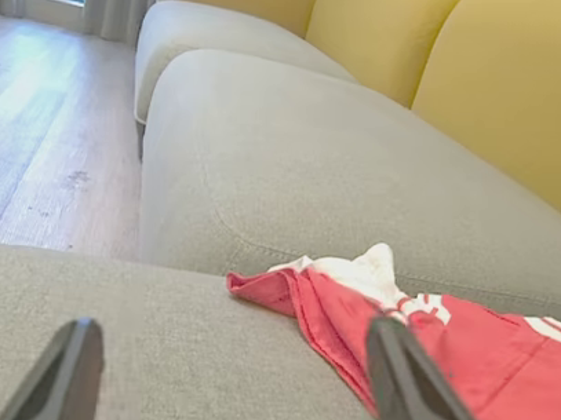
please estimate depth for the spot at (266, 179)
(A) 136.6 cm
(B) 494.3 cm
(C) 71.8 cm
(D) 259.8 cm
(C) 71.8 cm
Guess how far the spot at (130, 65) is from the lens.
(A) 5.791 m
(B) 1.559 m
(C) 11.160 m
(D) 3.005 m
(D) 3.005 m
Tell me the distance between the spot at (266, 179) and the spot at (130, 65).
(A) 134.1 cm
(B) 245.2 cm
(B) 245.2 cm
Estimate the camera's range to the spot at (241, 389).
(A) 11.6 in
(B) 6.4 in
(A) 11.6 in
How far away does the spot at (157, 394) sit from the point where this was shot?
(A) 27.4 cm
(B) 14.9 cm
(A) 27.4 cm
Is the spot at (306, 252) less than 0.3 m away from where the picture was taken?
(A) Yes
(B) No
(B) No
